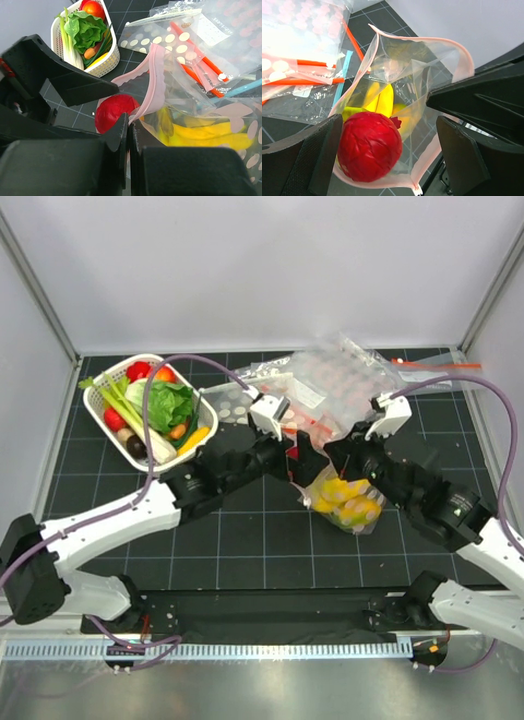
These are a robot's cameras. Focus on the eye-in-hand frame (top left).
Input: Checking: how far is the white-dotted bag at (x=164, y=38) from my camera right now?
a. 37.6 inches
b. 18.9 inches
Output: b
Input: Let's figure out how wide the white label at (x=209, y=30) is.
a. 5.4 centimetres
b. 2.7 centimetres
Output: a
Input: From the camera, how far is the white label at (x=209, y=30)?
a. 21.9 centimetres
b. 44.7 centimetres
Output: b
